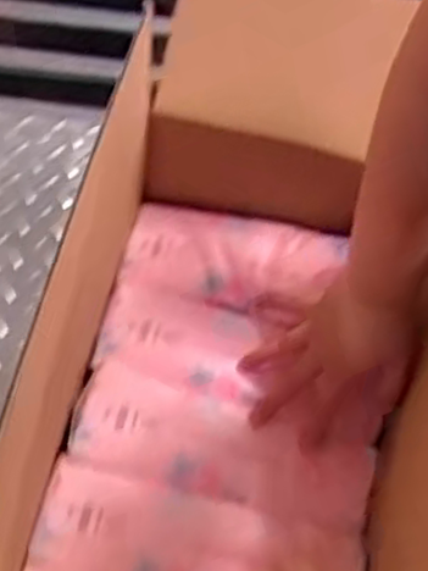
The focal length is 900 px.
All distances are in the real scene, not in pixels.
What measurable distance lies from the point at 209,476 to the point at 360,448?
0.136 metres

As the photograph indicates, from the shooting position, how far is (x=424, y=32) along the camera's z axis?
54.4cm

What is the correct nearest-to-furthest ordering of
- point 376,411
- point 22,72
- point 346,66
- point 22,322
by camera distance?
point 346,66
point 376,411
point 22,322
point 22,72

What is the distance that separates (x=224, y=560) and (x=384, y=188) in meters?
0.322

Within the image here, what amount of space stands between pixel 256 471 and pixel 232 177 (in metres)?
0.263

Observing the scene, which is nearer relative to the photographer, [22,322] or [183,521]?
[183,521]

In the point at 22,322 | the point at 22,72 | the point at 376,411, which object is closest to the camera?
the point at 376,411

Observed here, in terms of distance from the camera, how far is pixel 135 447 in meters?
0.747

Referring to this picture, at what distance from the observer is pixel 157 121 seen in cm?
78.5

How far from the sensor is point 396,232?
24.55 inches

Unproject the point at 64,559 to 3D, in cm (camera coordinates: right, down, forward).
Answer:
(-12.0, 21.9, 71.1)

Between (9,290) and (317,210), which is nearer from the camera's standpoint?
(317,210)

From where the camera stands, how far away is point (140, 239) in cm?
86.3

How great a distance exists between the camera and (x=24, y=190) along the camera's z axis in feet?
3.425

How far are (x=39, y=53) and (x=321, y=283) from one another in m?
0.566

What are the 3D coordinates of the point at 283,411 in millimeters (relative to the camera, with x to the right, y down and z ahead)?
(58, 108, 777)

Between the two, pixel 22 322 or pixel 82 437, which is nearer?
pixel 82 437

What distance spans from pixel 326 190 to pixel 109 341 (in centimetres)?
23.8

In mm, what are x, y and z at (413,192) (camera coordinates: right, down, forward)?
(127, -60, 593)

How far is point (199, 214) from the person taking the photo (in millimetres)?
863

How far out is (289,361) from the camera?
0.781 m

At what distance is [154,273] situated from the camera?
840mm

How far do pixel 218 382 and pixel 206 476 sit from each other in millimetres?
88
